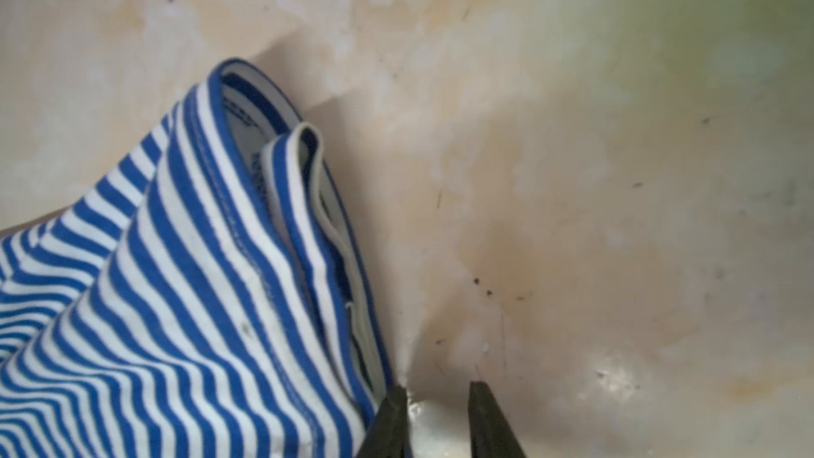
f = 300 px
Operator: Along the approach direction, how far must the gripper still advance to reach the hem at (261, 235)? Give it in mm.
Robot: 8 millimeters
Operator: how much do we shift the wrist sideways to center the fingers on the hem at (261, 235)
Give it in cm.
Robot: 4.4 centimeters to the left
